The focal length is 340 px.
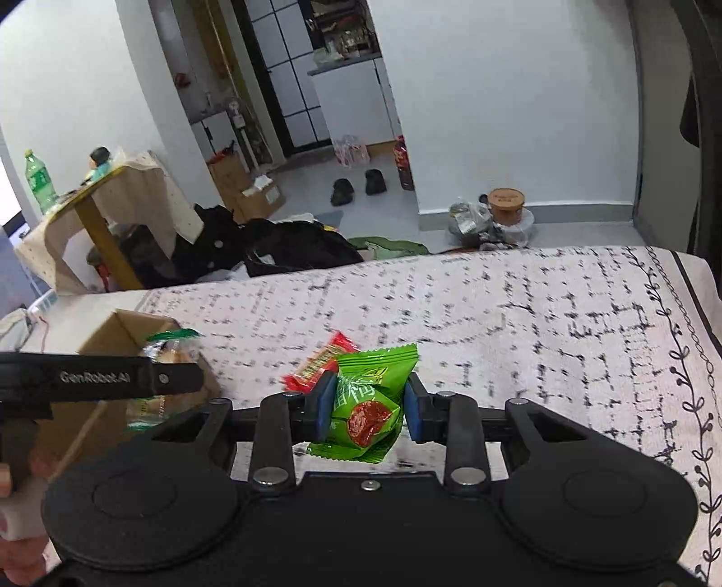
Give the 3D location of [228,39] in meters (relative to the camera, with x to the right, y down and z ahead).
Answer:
(-1.346, -2.459, 2.285)

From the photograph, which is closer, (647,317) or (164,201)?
(647,317)

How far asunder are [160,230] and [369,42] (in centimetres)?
202.8

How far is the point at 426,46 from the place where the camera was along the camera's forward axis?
89.8 cm

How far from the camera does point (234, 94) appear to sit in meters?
2.578

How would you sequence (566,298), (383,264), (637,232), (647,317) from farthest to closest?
1. (637,232)
2. (383,264)
3. (566,298)
4. (647,317)

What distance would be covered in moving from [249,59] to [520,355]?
3.425 meters

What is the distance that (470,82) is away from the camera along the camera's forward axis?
37.57 inches

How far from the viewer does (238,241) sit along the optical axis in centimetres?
149.0

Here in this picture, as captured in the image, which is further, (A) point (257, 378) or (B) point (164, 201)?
(B) point (164, 201)

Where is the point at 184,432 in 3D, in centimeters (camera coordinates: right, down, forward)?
(-4.8, 3.5, 7.3)

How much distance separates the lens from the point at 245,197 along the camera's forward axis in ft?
6.051

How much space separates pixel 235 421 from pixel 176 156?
1833 mm

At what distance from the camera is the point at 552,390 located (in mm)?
194

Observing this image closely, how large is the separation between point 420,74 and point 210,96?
7.965 feet

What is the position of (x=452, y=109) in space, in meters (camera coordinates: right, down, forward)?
(0.292, -0.669, 1.038)

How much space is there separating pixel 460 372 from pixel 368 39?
2.695 meters

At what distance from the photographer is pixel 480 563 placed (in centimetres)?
3.5

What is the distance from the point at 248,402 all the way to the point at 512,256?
30.5 cm

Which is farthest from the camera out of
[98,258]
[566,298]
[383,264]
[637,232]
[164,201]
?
[98,258]

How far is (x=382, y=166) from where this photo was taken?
2.095m

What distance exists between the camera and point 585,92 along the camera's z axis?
2.742 ft

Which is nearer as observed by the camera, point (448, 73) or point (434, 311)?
point (434, 311)
